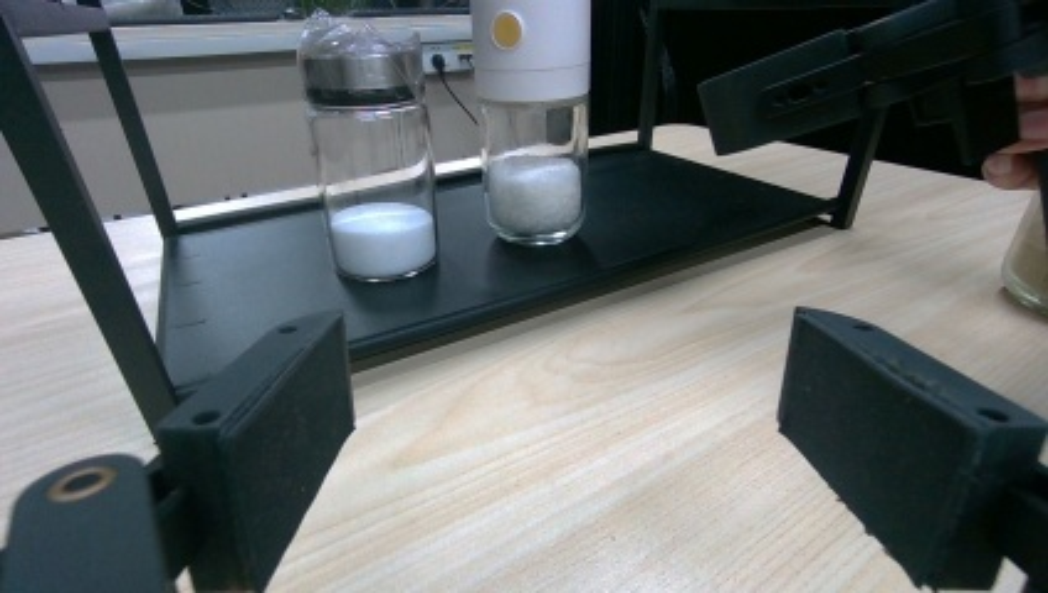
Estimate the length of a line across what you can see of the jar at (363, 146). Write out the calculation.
Real span ≈ 5.2 cm
Edge pixels: (318, 152), (431, 139)
Span in the image = √((431 − 318)² + (152 − 139)²) = 114 px
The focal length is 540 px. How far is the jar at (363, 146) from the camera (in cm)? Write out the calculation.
Distance from the camera = focal length × real span ÷ span in the image = 540 × 5.2 ÷ 114 = 24.6 cm
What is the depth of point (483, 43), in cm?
25.4
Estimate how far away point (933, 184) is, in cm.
43.3
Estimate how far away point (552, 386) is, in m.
0.212
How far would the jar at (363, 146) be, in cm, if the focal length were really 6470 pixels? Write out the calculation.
Distance from the camera = focal length × real span ÷ span in the image = 6470 × 5.2 ÷ 114 = 295.1 cm
